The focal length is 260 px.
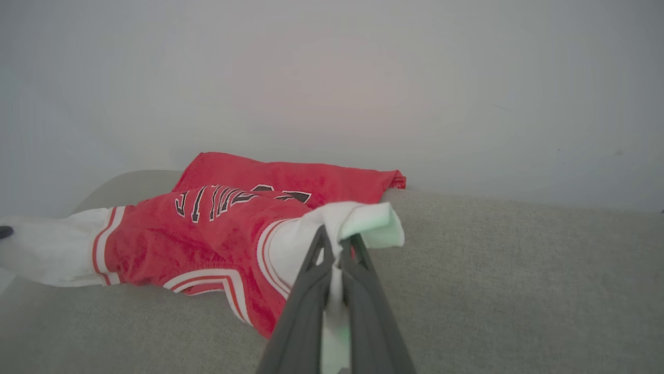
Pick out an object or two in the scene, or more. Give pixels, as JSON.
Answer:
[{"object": "pale wall", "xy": [332, 77]}]

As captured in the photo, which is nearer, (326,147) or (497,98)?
(497,98)

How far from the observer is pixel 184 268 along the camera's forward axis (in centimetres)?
27.7

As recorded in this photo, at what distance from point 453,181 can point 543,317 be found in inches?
10.28

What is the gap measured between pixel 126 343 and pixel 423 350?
11.94 inches

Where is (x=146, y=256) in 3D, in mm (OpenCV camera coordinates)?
(-209, 80, 287)

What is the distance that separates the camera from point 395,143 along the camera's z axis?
1.303ft

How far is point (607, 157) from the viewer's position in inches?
12.85

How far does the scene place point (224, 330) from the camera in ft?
0.807

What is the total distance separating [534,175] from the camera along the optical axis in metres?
0.380

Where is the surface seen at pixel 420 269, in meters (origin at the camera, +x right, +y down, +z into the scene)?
(0.086, 0.079, 0.243)

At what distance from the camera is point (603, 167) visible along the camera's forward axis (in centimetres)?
33.9

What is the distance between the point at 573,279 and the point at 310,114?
0.361 meters

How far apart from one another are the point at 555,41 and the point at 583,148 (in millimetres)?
165

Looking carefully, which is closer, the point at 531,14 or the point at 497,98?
the point at 531,14

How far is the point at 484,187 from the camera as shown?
423mm

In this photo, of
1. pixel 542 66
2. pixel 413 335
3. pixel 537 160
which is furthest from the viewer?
pixel 537 160

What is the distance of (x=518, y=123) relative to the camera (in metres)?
0.321
